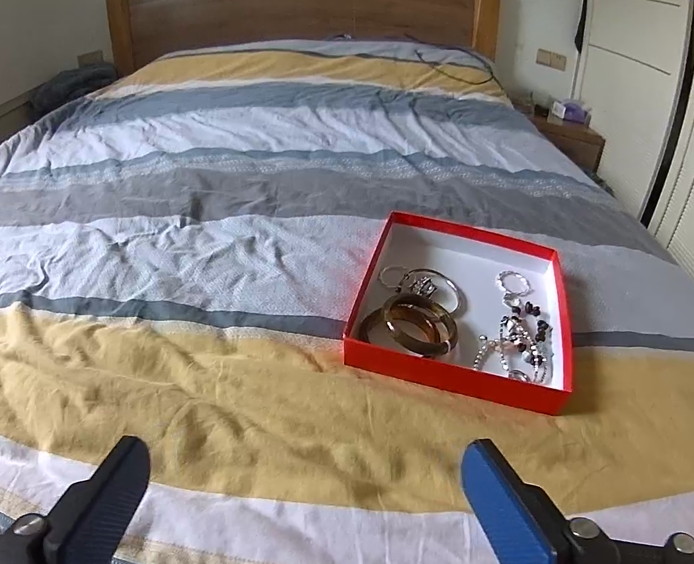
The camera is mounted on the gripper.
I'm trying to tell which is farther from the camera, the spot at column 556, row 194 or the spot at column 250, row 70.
the spot at column 250, row 70
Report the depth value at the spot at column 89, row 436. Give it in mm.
approximately 264 millimetres
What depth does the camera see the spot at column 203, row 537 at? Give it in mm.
approximately 213 millimetres
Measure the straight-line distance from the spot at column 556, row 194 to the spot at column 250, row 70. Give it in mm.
approximately 1166 millimetres
